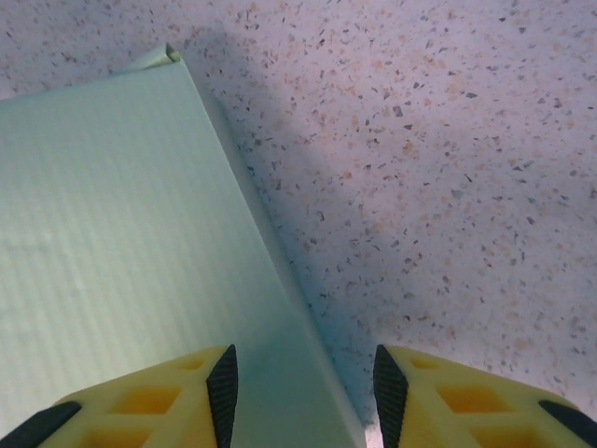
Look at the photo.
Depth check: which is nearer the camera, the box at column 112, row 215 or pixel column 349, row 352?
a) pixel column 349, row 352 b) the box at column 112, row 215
b)
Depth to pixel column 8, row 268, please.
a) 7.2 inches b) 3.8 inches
b)
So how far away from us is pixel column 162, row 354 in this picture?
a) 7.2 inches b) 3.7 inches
b)
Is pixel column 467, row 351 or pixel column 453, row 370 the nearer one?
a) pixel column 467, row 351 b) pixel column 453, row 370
b)
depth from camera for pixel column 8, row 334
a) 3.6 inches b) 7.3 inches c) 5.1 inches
a)
